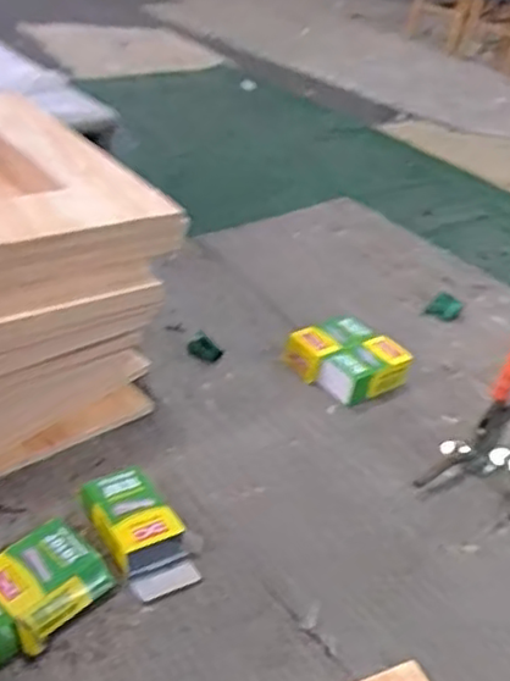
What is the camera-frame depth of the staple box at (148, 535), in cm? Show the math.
Opposite edges: (107, 475), (178, 590)
Actual size parallel to the image plane ≈ 15.1 cm
Apparent size = √((178 − 107)² + (590 − 475)²) = 135 px
Focal length ≈ 760 px
Distance from the camera = focal length × actual size / apparent size = 760 × 15.1 / 135 = 85.0 cm
